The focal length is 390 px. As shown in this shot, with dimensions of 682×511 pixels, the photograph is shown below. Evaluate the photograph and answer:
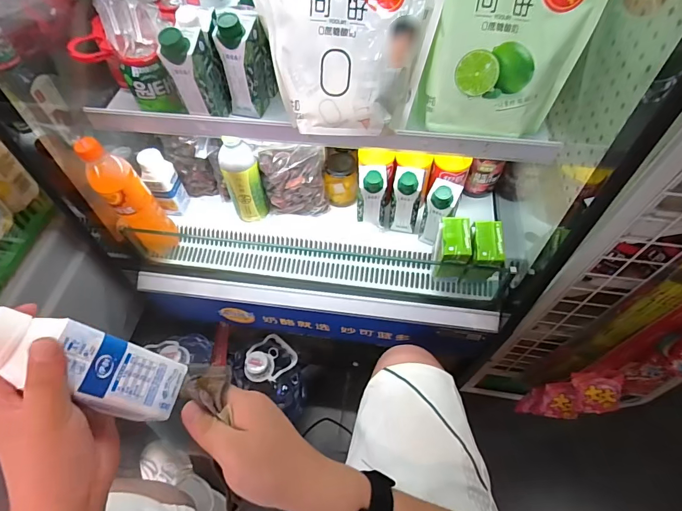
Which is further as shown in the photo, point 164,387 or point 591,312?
point 591,312

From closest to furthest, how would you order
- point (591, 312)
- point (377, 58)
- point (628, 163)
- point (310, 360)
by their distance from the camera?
1. point (628, 163)
2. point (377, 58)
3. point (591, 312)
4. point (310, 360)

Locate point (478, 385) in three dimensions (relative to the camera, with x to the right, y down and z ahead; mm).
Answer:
(374, 354, 1063)

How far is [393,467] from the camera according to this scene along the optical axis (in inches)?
19.40

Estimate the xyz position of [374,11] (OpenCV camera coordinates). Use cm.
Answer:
(3.8, -27.8, 44.4)

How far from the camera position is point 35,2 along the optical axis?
0.617 meters

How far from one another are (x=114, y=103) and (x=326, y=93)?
37.2cm

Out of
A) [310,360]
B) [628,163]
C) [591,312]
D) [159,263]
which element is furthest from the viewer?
[310,360]

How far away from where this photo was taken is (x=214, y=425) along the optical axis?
293 mm

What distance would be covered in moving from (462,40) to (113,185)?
522 millimetres

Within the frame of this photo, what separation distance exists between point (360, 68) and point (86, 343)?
1.273ft

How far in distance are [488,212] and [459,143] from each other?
12.05 inches

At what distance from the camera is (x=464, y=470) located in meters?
0.491

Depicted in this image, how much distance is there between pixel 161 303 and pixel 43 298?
34.1 cm

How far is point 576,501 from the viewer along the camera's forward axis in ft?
3.467

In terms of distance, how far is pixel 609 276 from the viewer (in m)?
0.530

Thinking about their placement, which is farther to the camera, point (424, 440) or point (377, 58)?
point (424, 440)

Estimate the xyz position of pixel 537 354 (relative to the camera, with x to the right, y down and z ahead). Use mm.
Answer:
(406, 205, 806)

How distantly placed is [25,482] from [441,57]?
562mm

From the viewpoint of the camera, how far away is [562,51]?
1.554 feet

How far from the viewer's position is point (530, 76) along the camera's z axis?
473 millimetres

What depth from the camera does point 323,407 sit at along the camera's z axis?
1.089m

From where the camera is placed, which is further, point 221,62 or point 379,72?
point 221,62
